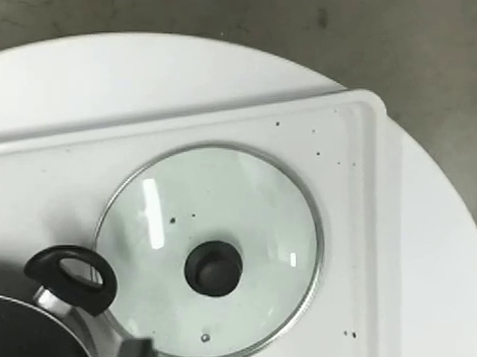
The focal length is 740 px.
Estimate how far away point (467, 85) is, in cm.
155.6
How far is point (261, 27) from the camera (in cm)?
144.2
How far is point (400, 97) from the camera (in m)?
1.541
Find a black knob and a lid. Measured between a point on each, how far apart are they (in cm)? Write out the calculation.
Black knob: at (215, 264), depth ≈ 76.4 cm
Lid: at (210, 224), depth ≈ 76.5 cm
Offset across the image ≈ 4.2 cm
Depth offset = 76.5 − 76.4 = 0.1 cm
Straight-line distance = √(offset across the image² + depth offset²) = √(4.2² + 0.1²) = 4.2 cm
